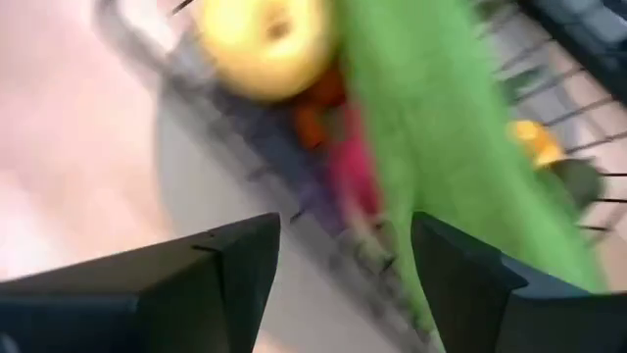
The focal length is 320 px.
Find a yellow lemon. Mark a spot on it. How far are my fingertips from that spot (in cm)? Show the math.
Where the fingertips would meet: at (344, 232), depth ≈ 10.9 cm
Yellow lemon: at (262, 39), depth ≈ 15.9 cm
Forward = object depth - fingertip depth = 15.9 - 10.9 = 5.0 cm
Right of the fingertips ≈ -3.6 cm
Down from the fingertips ≈ -8.7 cm
Straight-line distance = √(forward² + right² + down²) = √(5.0² + (-3.6)² + (-8.7)²) = 10.7 cm
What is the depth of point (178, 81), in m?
0.262
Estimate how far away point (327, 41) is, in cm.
16.7
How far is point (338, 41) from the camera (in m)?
0.171
